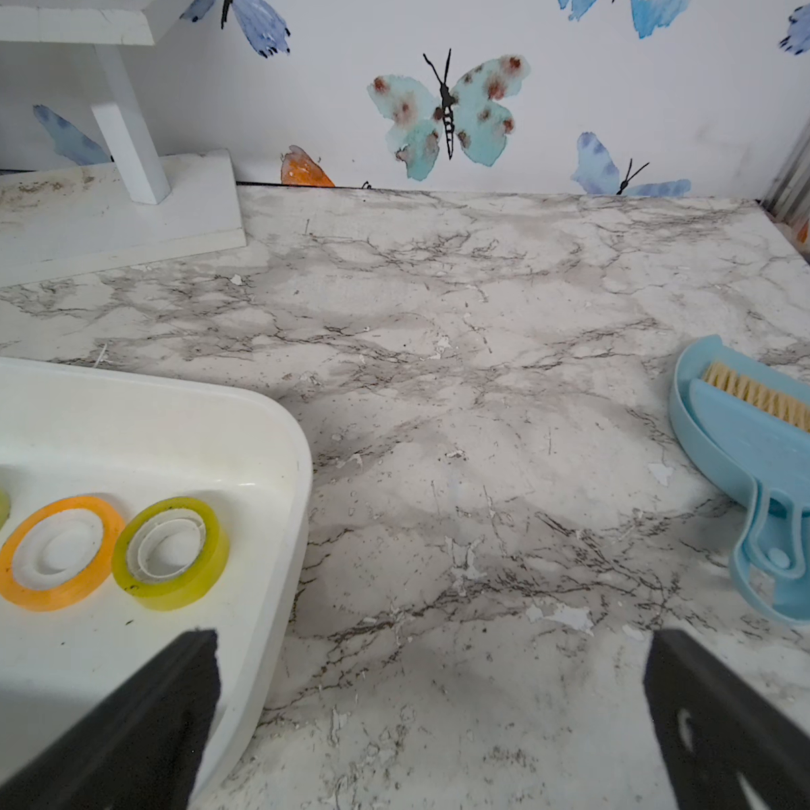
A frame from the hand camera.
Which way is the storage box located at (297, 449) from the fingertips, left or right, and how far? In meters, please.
0.055 m to the left
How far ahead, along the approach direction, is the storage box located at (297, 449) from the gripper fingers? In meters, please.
0.107 m
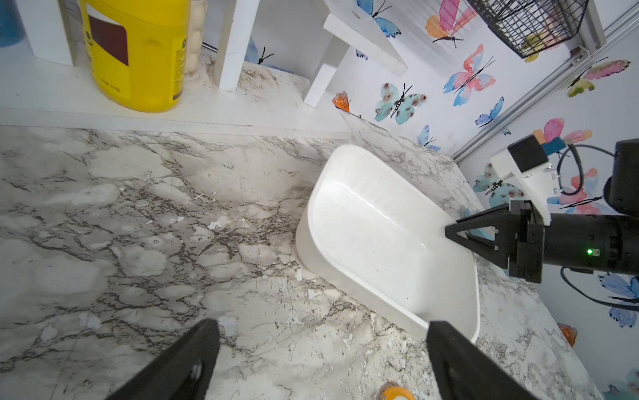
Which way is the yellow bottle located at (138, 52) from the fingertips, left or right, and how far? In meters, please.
0.151 m to the left
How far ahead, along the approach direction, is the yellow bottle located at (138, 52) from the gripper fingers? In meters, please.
0.154 m
